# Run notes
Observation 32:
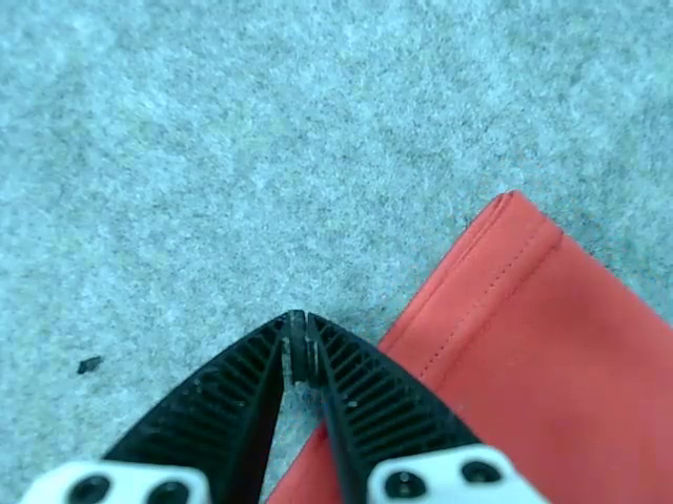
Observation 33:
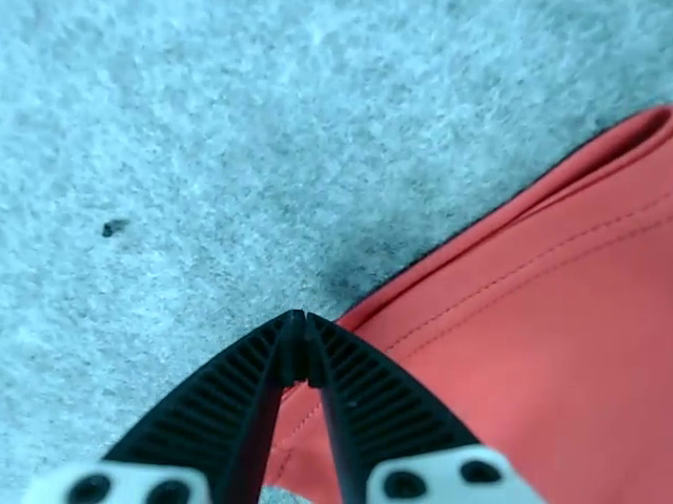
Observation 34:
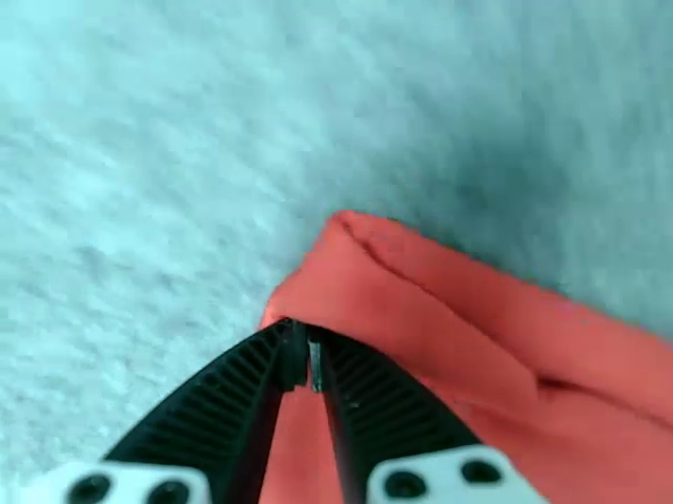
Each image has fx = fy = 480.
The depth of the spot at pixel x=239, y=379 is 101 mm.
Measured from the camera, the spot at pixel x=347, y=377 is 100 mm away.
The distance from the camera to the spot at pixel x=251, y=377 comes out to 102 mm.
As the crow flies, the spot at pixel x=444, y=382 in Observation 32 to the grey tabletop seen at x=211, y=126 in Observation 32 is 97 mm.
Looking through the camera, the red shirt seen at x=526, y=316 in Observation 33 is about 124 mm away.
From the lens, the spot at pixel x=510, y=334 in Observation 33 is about 128 mm away.
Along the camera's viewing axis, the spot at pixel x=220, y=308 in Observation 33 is 138 mm out.
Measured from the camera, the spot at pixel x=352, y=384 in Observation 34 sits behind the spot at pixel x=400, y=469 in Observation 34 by 23 mm.
